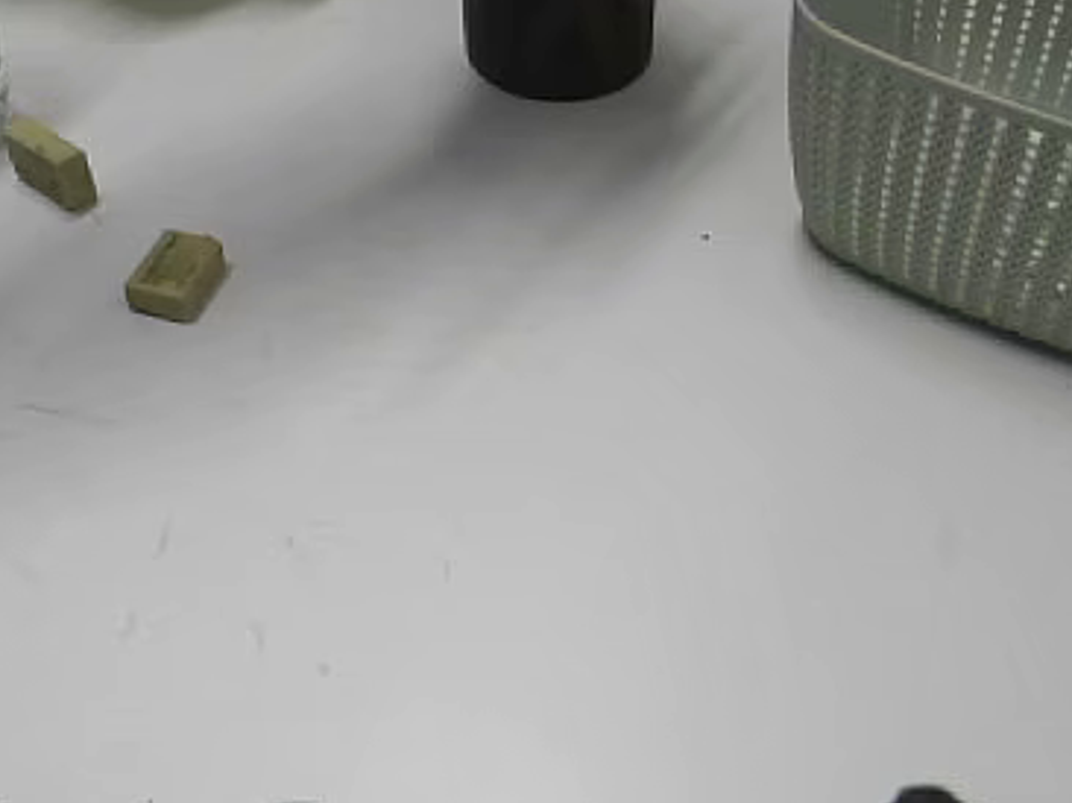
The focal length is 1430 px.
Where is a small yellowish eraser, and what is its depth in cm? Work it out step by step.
Pixel: (174, 285)
Opposite edges: (153, 315), (206, 234)
Size in the image = √((206 - 153)² + (315 - 234)²) = 97 px
Physical size ≈ 3.4 cm
Depth = focal length × physical size / size in the image = 1430 × 3.4 / 97 = 50.1 cm
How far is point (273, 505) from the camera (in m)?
0.439
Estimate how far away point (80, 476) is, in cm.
44.2
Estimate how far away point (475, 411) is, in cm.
46.7
